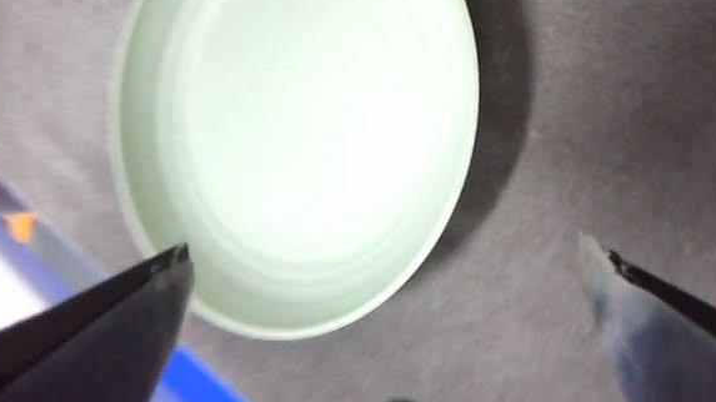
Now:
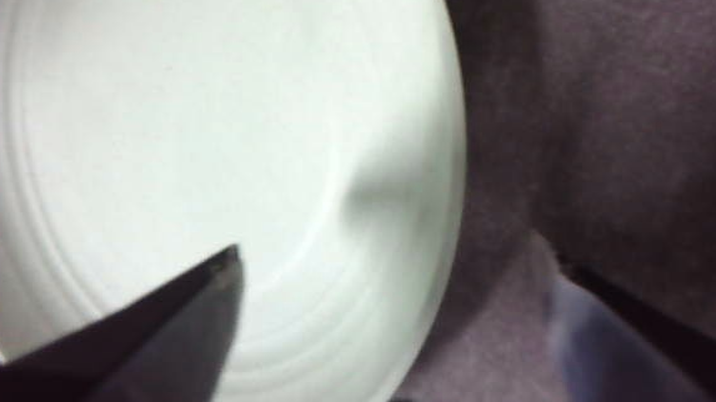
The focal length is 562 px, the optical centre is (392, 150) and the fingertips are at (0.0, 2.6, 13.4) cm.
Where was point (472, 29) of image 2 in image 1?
[485, 29]
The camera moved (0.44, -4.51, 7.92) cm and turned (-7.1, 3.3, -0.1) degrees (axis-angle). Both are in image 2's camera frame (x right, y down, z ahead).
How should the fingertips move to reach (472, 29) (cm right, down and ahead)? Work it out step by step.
In image 1: (485, 29)
Lens distortion: small
Corrected for the turn = (485, 29) rotated by (7.1, -3.3, 0.1) degrees = (455, -45)
Parallax in y = -45 − 29 = -74 px
Pixels from centre = -45 − 150 = -195 px
Depth = (focal length × move down − pixels from centre × move ahead) ÷ parallax = (562 × (-4.51) − (-195) × 7.92) ÷ (-74) = (-2534.62 − (-1544.4)) ÷ (-74) = -990.22 ÷ (-74) = 13.4 cm
Right of the camera = (x − centre x) × depth ÷ focal length = (472 − 392) × 13.4 ÷ 562 = 1.9 cm
Down from the camera = (y − centre y) × depth ÷ focal length = (29 − 150) × 13.4 ÷ 562 = -2.9 cm
Offset = (right, down, depth) − fingertips = (1.9, -2.9, 13.4) − (0.0, 2.6, 13.4) = (1.9, -5.5, 0.0) cm
Between the fingers? no
